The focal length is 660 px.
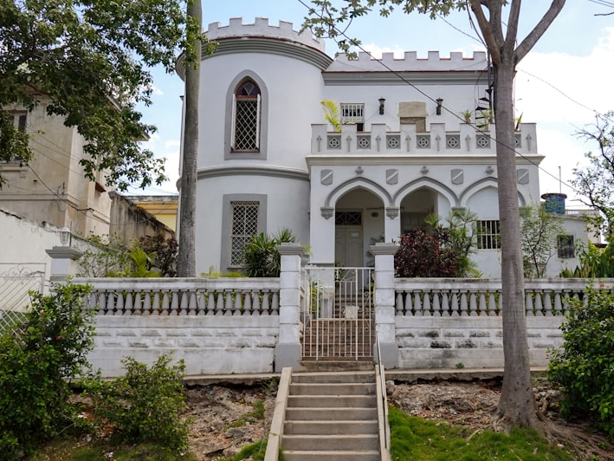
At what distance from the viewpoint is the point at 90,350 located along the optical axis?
9.53 meters

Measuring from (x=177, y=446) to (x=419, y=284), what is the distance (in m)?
4.72

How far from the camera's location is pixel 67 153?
2089 centimetres

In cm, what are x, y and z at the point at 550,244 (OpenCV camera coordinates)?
(583, 34, 1548)

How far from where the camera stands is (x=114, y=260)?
1544 cm

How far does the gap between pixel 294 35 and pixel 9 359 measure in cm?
1366

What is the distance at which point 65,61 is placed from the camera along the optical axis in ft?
37.6

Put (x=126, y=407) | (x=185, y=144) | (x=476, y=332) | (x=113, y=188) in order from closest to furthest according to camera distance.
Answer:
(x=126, y=407) → (x=476, y=332) → (x=185, y=144) → (x=113, y=188)

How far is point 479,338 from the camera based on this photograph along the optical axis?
1103 centimetres

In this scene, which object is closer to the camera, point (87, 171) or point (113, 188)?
point (87, 171)

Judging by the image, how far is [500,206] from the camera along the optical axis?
9.25 meters

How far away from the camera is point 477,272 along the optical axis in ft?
49.8

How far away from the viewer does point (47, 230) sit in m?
17.0

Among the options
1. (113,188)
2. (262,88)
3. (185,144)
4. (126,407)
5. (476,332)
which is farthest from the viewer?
(113,188)

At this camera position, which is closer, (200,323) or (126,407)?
(126,407)

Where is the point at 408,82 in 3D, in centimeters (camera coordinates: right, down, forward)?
(320, -466, 2052)

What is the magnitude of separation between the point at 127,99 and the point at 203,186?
4.52m

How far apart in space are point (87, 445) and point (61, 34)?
639 centimetres

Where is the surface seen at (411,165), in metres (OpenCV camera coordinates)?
(2.85, -1.75, 17.73)

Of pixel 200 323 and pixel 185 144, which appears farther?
pixel 185 144

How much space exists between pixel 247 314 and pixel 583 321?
5.32 metres

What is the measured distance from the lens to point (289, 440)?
8.83 meters

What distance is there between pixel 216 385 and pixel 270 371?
92cm
